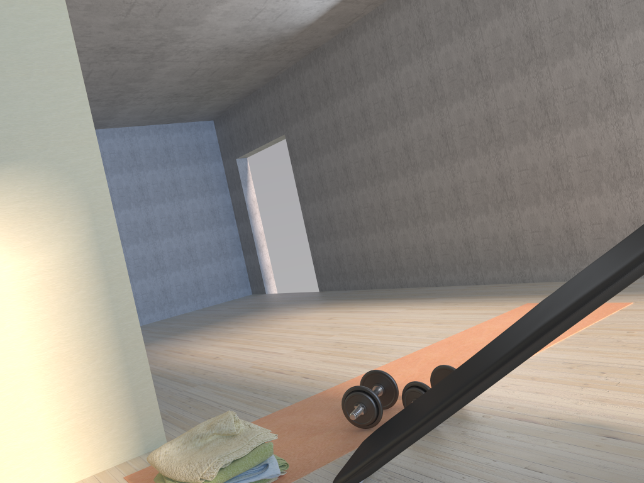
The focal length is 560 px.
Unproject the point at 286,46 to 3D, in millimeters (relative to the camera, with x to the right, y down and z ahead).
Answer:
(-379, -2075, 5946)

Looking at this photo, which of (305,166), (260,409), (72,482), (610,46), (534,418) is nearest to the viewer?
(534,418)

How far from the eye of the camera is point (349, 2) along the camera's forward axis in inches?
201

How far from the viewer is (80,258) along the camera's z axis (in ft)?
8.00

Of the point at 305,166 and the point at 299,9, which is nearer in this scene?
the point at 299,9

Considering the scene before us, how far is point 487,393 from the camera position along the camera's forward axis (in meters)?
2.33

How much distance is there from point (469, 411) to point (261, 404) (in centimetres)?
114

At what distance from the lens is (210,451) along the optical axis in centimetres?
190

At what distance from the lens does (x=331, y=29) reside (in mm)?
5705

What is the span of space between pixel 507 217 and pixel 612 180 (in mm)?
922

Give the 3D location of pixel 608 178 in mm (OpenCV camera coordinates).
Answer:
(2005, -442, 3903)

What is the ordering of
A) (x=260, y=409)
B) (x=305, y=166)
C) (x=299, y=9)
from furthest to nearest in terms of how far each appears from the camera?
(x=305, y=166) → (x=299, y=9) → (x=260, y=409)

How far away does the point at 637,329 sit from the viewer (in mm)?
2749

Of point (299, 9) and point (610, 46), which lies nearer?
point (610, 46)

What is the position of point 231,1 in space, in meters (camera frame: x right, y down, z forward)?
(-0.74, -1.95, 4.54)

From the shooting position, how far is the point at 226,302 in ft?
27.2

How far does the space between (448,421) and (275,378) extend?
4.62 ft

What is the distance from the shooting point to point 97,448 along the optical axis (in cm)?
240

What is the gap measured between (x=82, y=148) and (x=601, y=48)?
11.0 feet

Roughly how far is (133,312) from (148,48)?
344cm

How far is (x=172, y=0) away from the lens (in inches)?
169

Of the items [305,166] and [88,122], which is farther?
[305,166]

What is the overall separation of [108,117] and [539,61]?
210 inches
